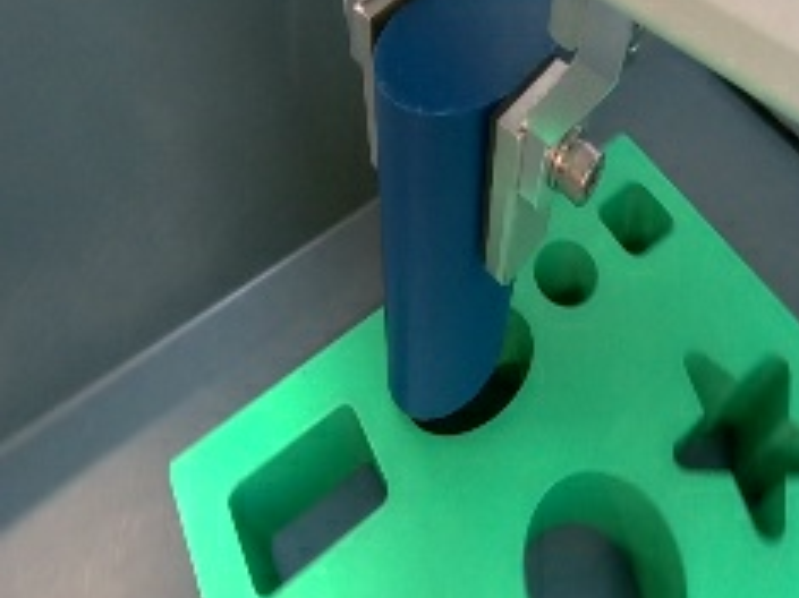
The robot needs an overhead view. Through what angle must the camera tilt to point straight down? 34°
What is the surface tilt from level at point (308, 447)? 89°
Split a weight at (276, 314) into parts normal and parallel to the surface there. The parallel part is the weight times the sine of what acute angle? 0°
